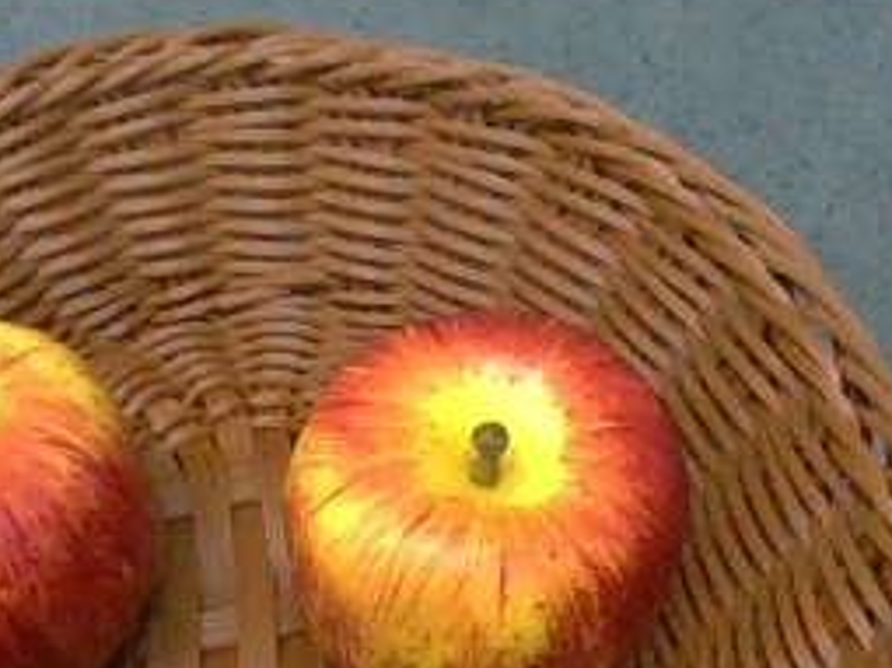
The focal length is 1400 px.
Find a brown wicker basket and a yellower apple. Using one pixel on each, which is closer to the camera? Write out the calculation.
Brown wicker basket: at (222, 204), depth ≈ 32.3 cm
Yellower apple: at (484, 508), depth ≈ 22.5 cm
Depths: 22.5 < 32.3
Closer: yellower apple
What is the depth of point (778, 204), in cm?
37.9
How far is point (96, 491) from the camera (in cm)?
23.5
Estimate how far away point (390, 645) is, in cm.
22.8
